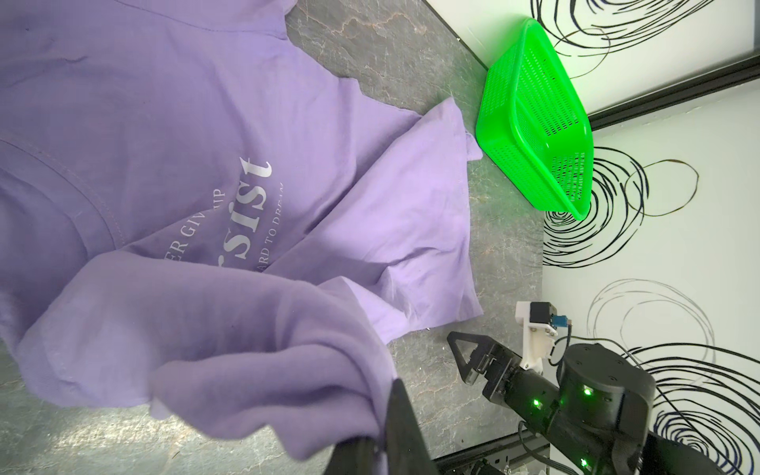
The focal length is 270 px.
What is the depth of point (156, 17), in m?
0.24
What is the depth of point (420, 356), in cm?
41.2
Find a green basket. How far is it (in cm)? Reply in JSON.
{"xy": [531, 129], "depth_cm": 67.7}
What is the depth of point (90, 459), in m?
0.20
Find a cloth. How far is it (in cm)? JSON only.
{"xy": [236, 211], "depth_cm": 27.1}
